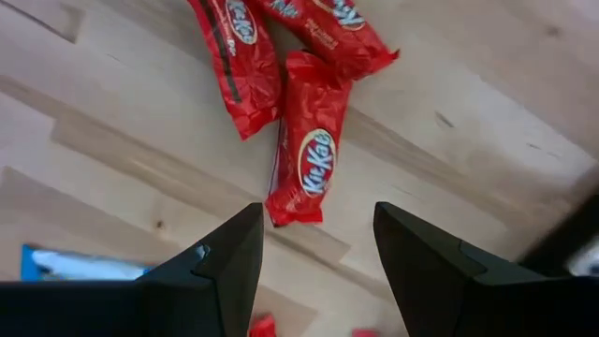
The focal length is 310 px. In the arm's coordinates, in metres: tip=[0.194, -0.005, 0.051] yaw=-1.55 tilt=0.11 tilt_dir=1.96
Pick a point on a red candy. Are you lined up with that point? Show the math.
Red candy: at (306, 153)
Spot straight below the gripper: (329, 172)
Gap right in the image ≈ -0.011 m
Gap up in the image ≈ 0.009 m
Image right, in the arm's axes = (cos(yaw), sin(yaw)) = (cos(-1.55), sin(-1.55)) = (0.021, -1.000)
Image up, in the arm's axes = (-sin(yaw), cos(yaw)) = (1.000, 0.021)
Move = gap right × image right + gap up × image up = -0.011 × (0.021, -1.000) + 0.009 × (1.000, 0.021) = (0.009, 0.011) m
New position = tip + move = (0.194, -0.005) + (0.009, 0.011) = (0.203, 0.006) m
Distance to move = √(0.009² + 0.011²) = 0.014 m
Lined up (within 0.02 m)? 0.014 < 0.02, so yes
